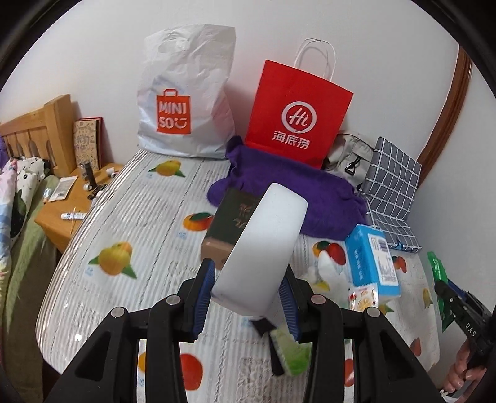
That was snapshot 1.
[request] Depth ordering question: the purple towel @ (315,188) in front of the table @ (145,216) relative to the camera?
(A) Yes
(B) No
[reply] B
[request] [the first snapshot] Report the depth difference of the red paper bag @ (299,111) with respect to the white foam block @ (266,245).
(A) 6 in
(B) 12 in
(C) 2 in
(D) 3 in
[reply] B
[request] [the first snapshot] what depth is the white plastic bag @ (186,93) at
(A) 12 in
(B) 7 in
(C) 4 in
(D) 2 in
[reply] A
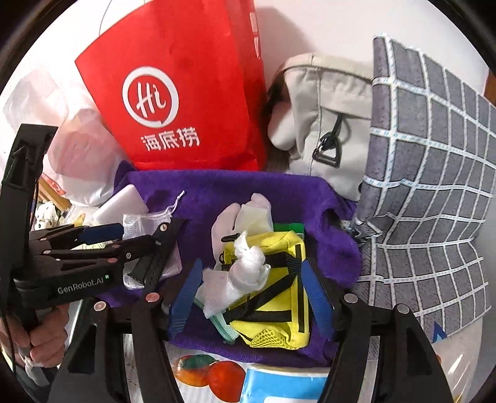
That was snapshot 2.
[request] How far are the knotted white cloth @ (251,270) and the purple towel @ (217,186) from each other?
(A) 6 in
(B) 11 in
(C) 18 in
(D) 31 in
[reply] A
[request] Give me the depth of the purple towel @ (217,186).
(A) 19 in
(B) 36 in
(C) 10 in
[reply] C
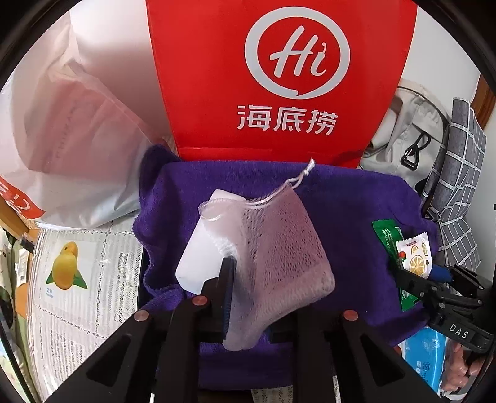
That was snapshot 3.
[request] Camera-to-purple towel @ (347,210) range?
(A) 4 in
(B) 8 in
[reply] B
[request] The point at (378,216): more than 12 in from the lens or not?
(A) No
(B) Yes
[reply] A
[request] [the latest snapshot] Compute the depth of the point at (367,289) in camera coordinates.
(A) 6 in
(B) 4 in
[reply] A
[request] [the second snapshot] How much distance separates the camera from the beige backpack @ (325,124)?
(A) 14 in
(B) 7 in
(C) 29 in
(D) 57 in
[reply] B
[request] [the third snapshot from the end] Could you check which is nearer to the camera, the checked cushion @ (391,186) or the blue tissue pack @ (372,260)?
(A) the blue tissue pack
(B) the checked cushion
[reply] A
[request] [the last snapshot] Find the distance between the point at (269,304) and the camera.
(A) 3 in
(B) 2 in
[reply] A
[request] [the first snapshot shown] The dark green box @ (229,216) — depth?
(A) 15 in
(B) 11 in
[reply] B
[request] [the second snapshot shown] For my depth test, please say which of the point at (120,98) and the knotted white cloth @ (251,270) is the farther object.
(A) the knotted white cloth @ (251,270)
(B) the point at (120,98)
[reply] B
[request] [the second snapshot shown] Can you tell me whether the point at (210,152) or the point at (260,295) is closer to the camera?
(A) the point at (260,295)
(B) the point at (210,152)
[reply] A
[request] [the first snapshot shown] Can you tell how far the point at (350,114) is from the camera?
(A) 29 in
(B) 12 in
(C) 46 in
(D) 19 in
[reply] D
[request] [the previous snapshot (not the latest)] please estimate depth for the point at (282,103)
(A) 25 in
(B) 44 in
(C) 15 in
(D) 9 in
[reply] D
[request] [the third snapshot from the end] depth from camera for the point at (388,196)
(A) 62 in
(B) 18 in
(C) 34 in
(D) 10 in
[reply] B
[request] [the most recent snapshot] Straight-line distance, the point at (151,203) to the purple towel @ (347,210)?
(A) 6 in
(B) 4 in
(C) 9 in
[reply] C
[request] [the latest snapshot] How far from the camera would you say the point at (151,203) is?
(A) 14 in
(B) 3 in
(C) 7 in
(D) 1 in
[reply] C
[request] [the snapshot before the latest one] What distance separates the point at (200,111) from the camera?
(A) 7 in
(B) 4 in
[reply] A
